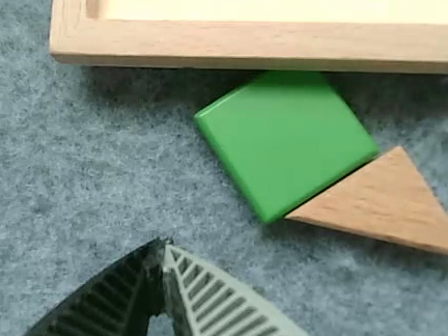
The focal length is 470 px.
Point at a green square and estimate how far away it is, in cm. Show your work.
Position in the image: (285, 137)
Edge pixels: (228, 171), (342, 99)
Apparent size = sqrt((342 - 228)**2 + (171 - 99)**2) = 135 px
Physical size ~ 3.5 cm
Distance from the camera = focal length * physical size / apparent size = 470 * 3.5 / 135 = 12.2 cm
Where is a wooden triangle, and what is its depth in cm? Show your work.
Position in the image: (385, 200)
Edge pixels: (379, 238), (400, 147)
Apparent size = sqrt((400 - 379)**2 + (238 - 147)**2) = 93 px
Physical size ~ 2.4 cm
Distance from the camera = focal length * physical size / apparent size = 470 * 2.4 / 93 = 12.1 cm
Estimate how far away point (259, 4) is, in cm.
12.6
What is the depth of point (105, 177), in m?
0.136
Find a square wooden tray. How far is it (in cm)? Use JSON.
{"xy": [402, 3], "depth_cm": 12.6}
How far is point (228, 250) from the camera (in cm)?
13.1
